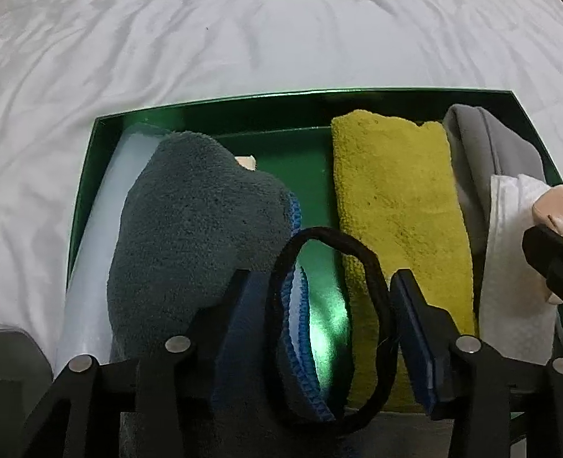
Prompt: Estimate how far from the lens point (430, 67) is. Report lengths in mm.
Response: 234 mm

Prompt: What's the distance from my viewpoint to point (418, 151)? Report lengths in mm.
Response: 168 mm

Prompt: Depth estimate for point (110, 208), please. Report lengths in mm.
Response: 163 mm

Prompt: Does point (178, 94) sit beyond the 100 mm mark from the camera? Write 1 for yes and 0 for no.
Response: 1

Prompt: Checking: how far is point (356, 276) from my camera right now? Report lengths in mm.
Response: 150 mm

